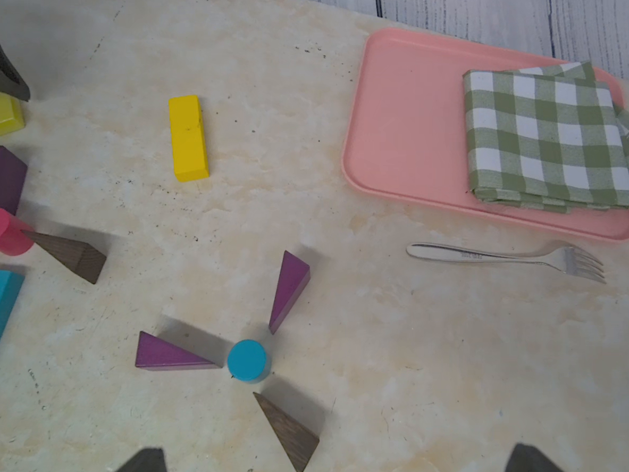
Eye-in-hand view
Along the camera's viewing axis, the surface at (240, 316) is 31.6 centimetres out.
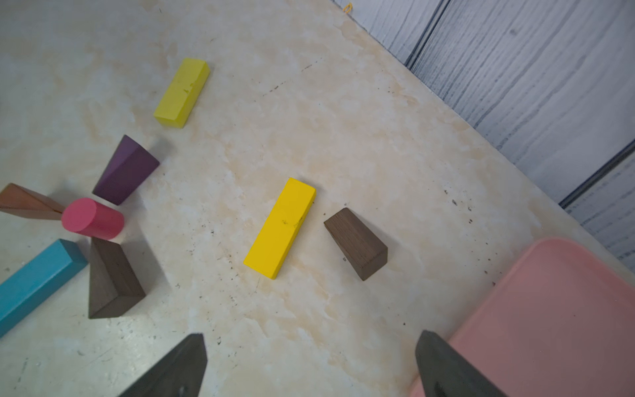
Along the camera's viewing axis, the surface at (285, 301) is 20.2 centimetres out.
